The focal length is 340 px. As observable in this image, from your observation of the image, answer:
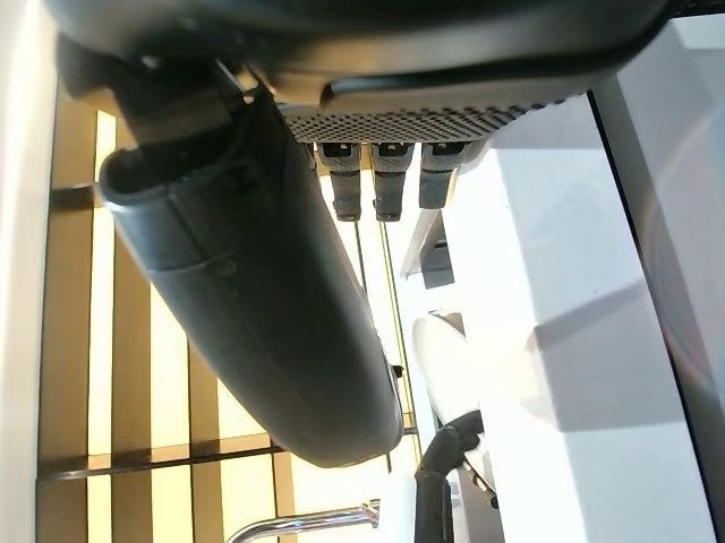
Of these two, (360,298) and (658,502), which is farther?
(658,502)

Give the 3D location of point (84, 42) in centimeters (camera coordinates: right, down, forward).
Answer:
(-3.6, -3.1, 4.3)

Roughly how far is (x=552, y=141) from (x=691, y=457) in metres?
0.114

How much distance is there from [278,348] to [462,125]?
0.062 meters

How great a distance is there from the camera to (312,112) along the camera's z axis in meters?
0.071

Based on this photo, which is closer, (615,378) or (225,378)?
(225,378)

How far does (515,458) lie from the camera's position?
6.08 inches

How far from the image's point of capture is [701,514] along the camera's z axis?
10.0 cm

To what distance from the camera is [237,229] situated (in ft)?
0.168

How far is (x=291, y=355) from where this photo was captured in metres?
0.063

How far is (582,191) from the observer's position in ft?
0.407

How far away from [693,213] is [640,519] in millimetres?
105

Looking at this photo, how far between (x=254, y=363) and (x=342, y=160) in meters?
0.089

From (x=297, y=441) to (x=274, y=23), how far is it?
7.7 cm

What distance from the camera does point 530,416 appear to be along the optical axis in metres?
0.132

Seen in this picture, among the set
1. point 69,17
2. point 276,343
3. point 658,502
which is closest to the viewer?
point 69,17

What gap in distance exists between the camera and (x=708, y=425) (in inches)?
4.13

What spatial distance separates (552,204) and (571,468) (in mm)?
90

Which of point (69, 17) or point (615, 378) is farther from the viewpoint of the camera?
point (615, 378)

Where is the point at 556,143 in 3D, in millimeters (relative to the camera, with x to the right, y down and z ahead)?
(73, -51, 127)

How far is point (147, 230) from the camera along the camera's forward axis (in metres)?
0.051

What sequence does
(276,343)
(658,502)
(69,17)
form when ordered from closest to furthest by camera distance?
(69,17) → (276,343) → (658,502)

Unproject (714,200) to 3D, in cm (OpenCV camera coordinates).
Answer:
(12.8, -2.9, 12.1)
